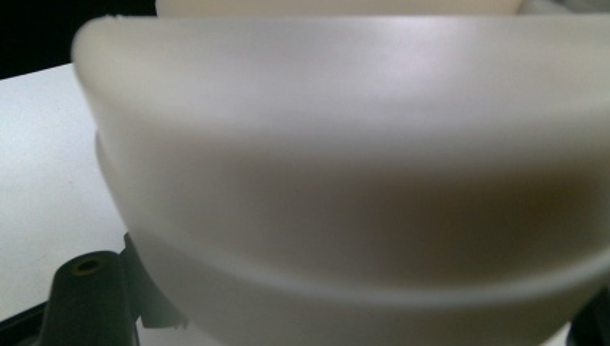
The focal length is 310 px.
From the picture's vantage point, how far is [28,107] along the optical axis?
25.7cm

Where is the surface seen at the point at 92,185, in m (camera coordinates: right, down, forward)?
(-0.125, 0.007, 0.183)

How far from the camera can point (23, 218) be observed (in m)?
0.164

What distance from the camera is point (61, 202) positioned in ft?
0.565

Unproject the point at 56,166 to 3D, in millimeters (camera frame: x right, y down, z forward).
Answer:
(-157, -5, 197)

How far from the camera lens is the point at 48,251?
0.482ft

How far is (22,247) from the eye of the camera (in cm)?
14.9

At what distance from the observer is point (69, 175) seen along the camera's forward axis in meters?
0.190

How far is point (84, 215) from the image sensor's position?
165 millimetres

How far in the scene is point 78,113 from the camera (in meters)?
0.249

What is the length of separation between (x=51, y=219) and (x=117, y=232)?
0.132 feet

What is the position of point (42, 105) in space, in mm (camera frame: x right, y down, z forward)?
(-219, -57, 259)

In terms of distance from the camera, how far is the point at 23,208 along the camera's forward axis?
0.169 meters
